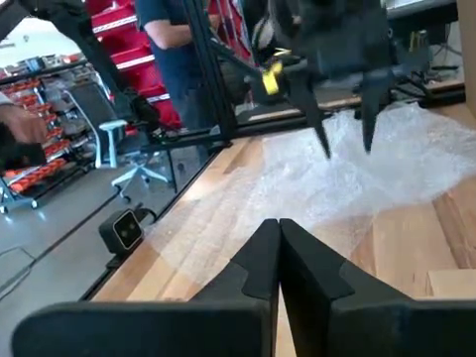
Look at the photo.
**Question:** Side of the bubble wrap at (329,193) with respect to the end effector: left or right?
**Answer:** right

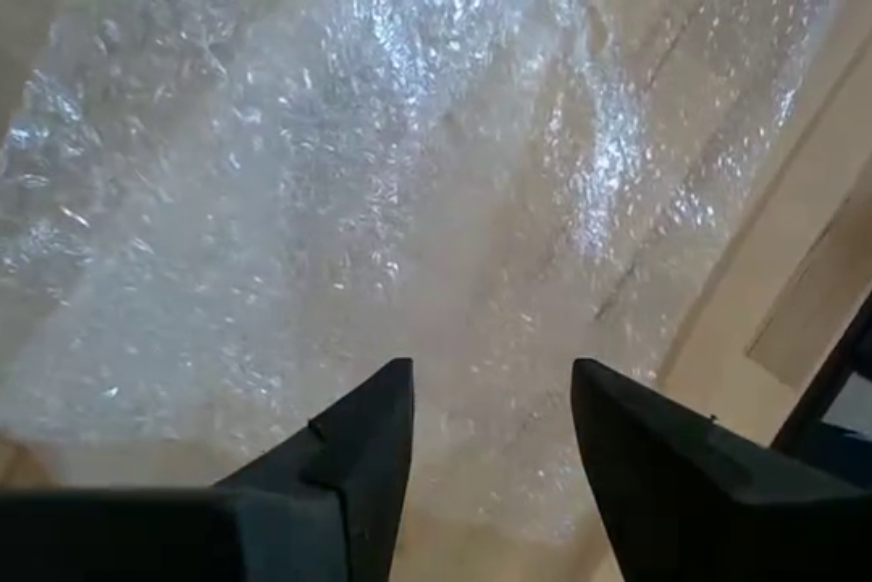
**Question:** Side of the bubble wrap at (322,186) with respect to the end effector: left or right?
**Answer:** left

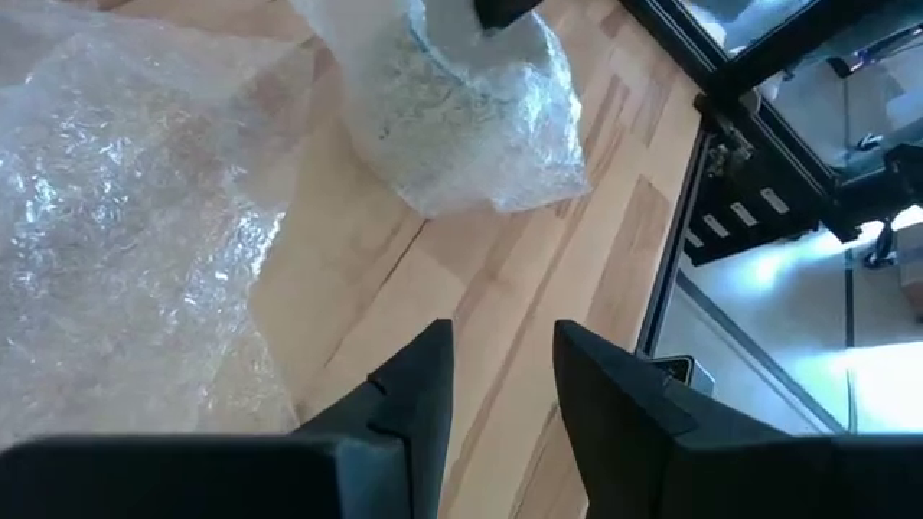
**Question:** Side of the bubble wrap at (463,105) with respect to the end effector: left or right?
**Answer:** left

